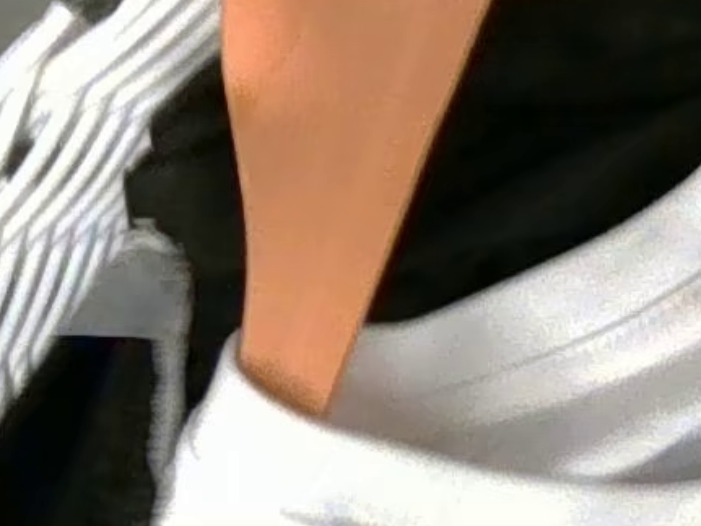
Which one's further back, the spot at column 383, row 206 or the spot at column 195, row 96?
=> The spot at column 195, row 96
Which one's further back, the spot at column 152, row 127 or the spot at column 623, row 188?
=> The spot at column 152, row 127
Estimate depth: the spot at column 587, row 473. (in m)
=> Approximately 0.180 meters
Find the distance between the spot at column 368, row 367 and the camera. (in m)
=> Approximately 0.189 meters
What is the distance between the camera and the spot at column 220, row 435? (in m)
=> Approximately 0.191 meters
